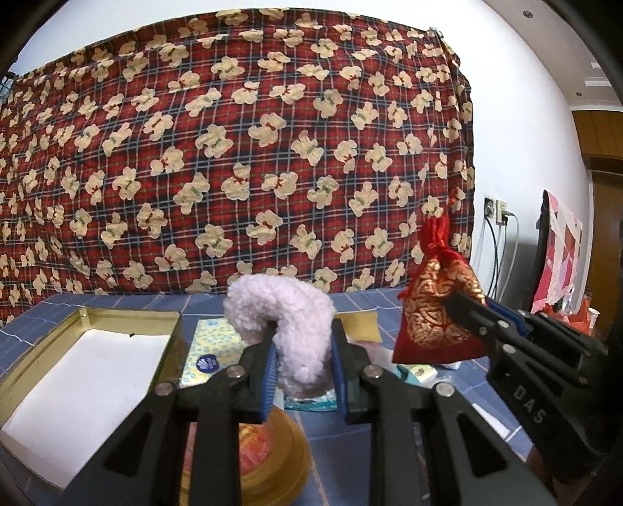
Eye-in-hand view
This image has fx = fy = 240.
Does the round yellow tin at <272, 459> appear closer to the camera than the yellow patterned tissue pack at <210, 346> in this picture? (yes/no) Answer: Yes.
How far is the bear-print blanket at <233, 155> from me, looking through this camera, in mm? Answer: 423
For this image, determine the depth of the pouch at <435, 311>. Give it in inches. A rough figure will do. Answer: 6
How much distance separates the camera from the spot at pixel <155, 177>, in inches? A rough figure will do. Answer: 15
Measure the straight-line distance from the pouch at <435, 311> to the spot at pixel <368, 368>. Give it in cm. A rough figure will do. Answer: 9
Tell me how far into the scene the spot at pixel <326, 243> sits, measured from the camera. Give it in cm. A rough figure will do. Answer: 54
